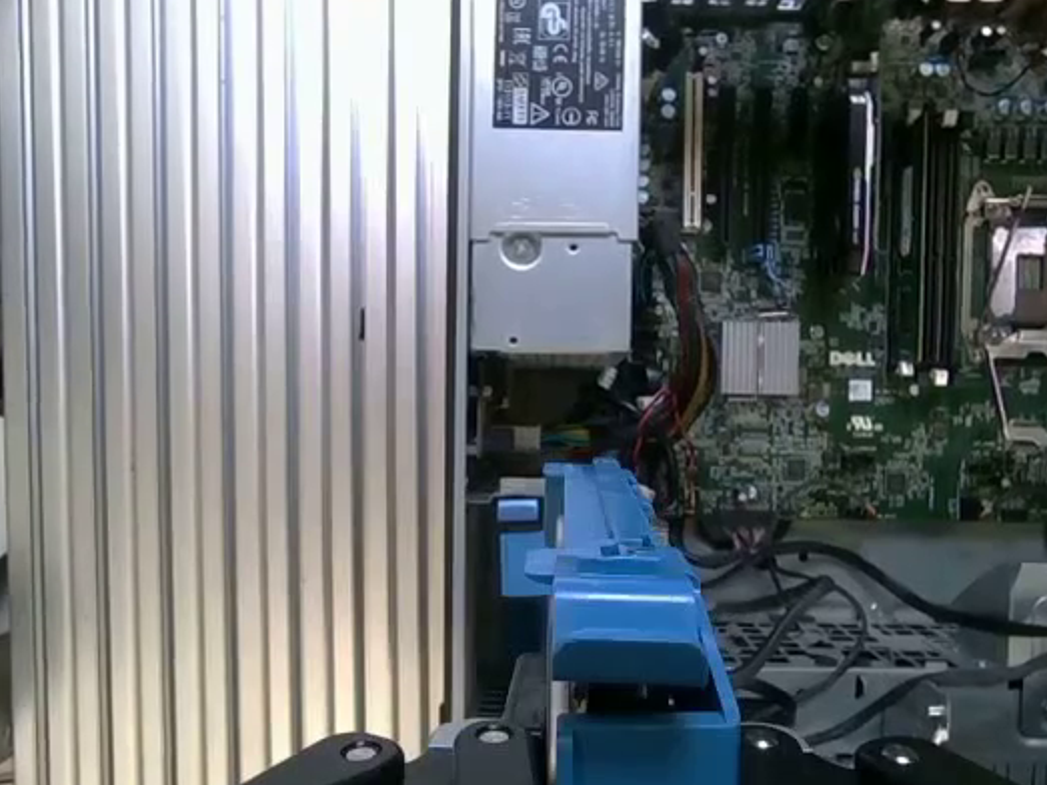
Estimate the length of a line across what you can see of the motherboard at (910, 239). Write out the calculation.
Physical size ≈ 27.8 cm
Edge pixels: (910, 19), (910, 517)
Apparent size = 517 − 19 = 498 px
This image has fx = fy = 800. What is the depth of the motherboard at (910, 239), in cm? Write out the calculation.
Distance = focal length × physical size ÷ apparent size = 800 × 27.8 ÷ 498 = 44.7 cm
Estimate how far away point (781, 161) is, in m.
0.444
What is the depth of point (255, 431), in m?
0.477
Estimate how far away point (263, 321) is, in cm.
47.5
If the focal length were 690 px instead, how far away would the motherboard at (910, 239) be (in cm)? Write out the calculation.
Distance = focal length × physical size ÷ apparent size = 690 × 27.8 ÷ 498 = 38.5 cm
